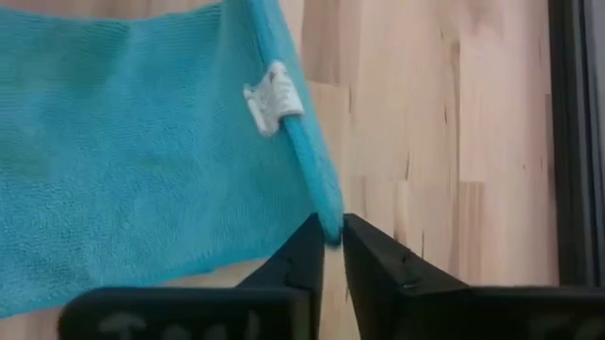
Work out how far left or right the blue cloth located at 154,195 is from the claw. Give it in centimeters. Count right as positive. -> -9.2
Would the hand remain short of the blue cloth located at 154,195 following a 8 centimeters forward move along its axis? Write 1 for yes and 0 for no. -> 0
